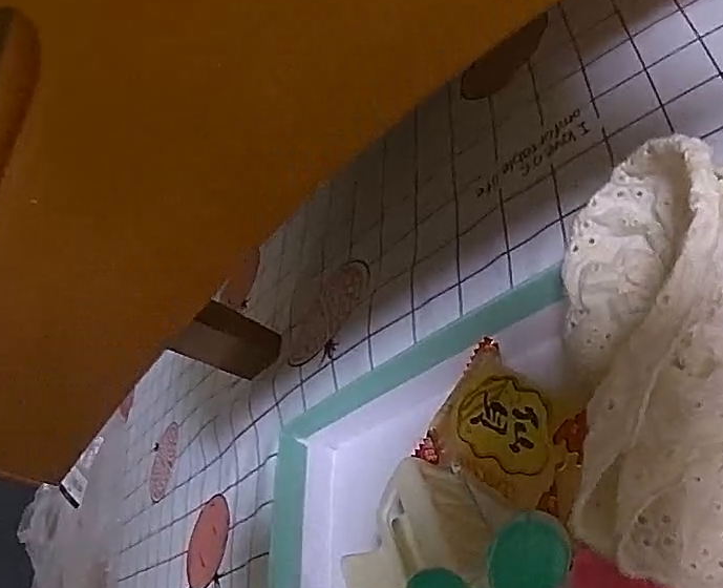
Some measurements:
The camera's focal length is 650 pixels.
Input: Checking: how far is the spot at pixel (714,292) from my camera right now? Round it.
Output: Roughly 0.12 m from the viewpoint.
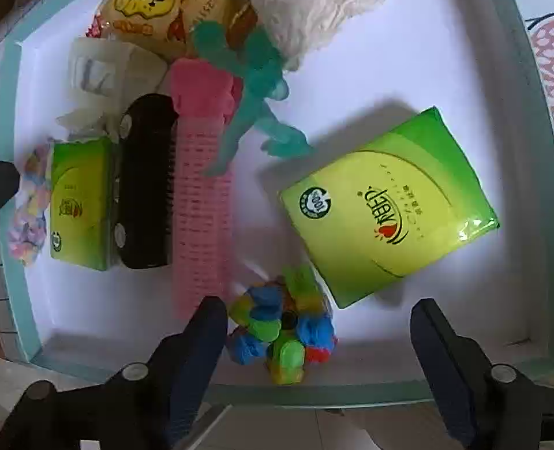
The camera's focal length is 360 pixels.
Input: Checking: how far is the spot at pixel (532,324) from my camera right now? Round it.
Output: Roughly 0.11 m from the viewpoint.
